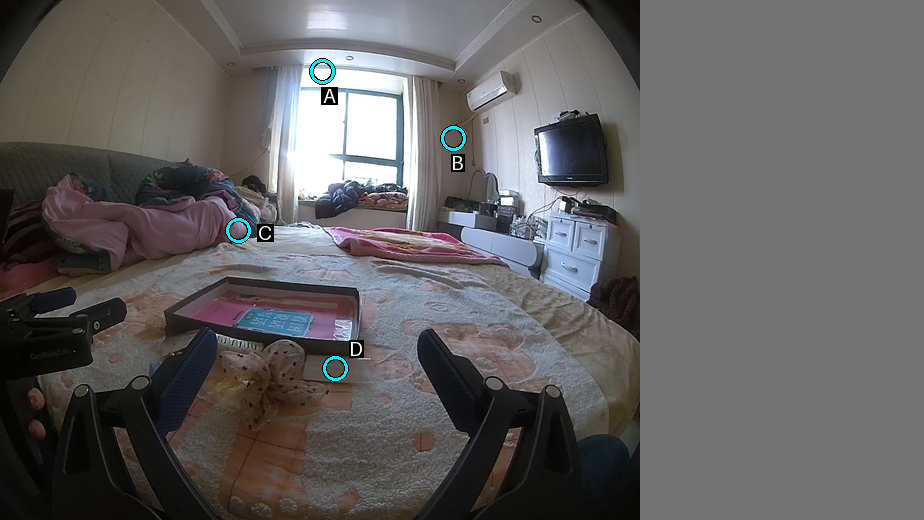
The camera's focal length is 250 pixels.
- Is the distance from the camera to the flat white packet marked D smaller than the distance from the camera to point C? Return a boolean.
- True
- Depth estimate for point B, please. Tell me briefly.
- Point B sits 2.659 m from the camera.
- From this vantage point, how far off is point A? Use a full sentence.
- From the look of it, point A is 2.671 m from the camera.
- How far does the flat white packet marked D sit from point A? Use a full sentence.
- As the crow flies, point A to the flat white packet marked D is 3.692 m.
